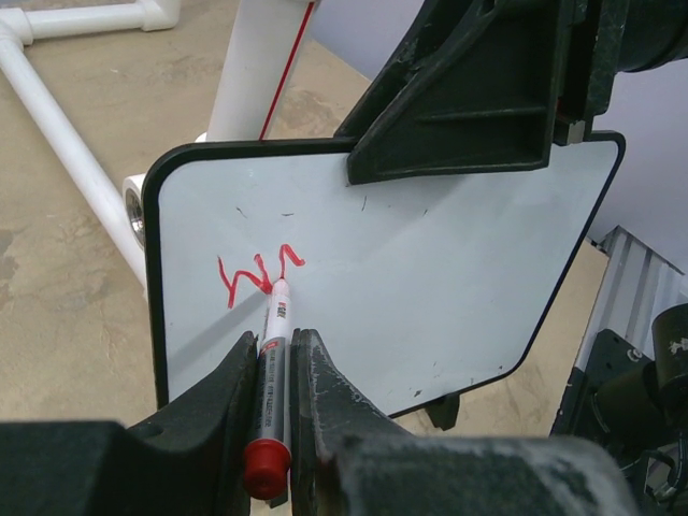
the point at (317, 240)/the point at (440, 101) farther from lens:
The point at (317, 240).
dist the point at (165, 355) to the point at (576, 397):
0.395 m.
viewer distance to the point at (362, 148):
0.193 m.
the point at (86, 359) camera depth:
0.304 m.
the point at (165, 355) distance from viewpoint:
0.204 m.
